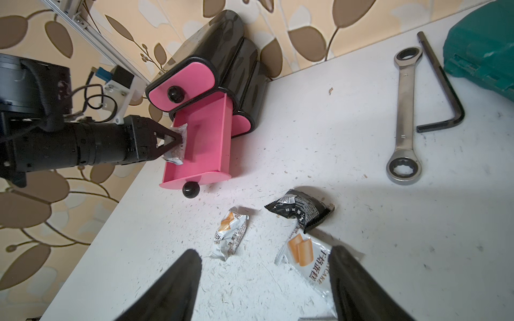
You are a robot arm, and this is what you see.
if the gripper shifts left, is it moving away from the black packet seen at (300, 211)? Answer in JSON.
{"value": true}

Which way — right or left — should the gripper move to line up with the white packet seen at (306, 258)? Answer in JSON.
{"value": "right"}

